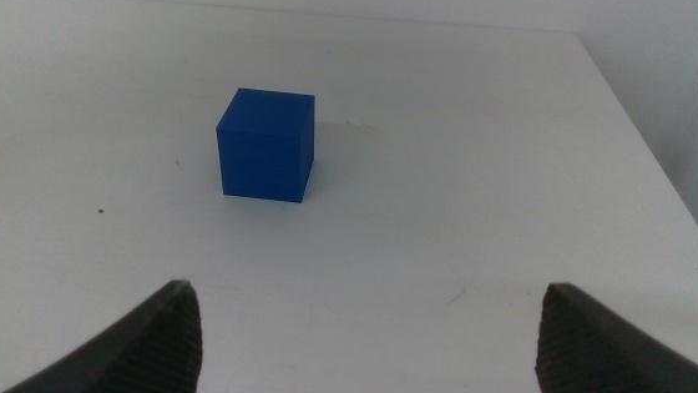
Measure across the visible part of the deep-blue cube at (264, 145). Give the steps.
Physical size ≈ 7.1 cm
Edges: (260, 197), (270, 91)
Size in pixels = √((270 - 260)² + (197 - 91)²) = 106 px
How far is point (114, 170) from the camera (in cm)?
38.2
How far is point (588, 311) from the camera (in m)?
0.101
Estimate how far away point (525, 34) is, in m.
0.625
